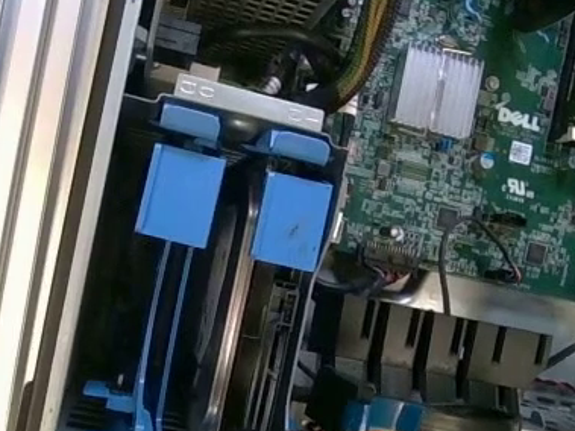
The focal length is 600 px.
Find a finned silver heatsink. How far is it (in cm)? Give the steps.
Location: (440, 78)
Opposite edges: (431, 131), (448, 51)
Apparent size = sqrt((448 - 431)^2 + (131 - 51)^2) = 82 px
Physical size ≈ 4.4 cm
Depth = focal length * physical size / apparent size = 600 * 4.4 / 82 = 32.2 cm
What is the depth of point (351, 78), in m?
0.242
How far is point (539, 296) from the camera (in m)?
0.354
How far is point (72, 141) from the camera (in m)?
0.321
